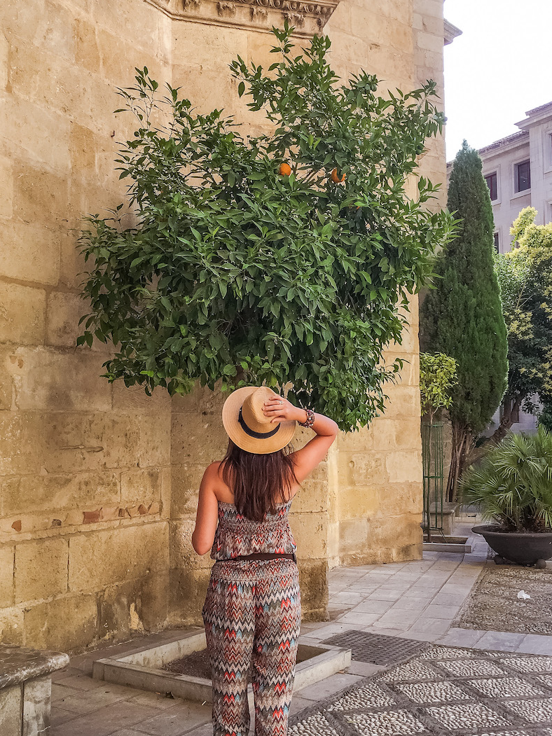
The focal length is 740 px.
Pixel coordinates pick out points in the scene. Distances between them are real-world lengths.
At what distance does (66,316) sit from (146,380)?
0.76 m

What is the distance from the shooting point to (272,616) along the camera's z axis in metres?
2.81

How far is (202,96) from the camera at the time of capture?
19.9 feet

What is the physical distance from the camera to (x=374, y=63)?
9.86 meters

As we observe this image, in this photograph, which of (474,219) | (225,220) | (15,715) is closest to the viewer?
(15,715)

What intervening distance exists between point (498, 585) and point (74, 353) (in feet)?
16.2

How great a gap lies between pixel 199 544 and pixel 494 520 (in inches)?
265

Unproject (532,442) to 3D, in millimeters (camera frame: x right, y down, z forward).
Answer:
(3045, 892, 8759)

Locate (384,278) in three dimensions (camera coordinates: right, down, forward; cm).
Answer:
(66, -54, 446)

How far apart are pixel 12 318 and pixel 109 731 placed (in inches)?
94.7

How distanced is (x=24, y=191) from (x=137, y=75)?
1018 millimetres

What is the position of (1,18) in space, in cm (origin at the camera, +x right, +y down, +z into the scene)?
(-168, -214, 461)

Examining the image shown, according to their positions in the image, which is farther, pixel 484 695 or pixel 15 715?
pixel 484 695

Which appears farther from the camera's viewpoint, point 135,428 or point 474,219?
point 474,219

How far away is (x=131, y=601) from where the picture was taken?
545cm

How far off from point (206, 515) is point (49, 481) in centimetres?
227

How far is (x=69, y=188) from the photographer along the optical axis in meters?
5.09

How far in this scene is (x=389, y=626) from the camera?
593 centimetres

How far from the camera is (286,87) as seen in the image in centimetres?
448

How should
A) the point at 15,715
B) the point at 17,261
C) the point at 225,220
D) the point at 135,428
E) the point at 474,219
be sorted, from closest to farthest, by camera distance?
the point at 15,715 < the point at 225,220 < the point at 17,261 < the point at 135,428 < the point at 474,219

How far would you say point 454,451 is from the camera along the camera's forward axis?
15683mm

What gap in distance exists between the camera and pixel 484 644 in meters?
5.33

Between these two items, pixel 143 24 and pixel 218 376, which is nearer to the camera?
pixel 218 376
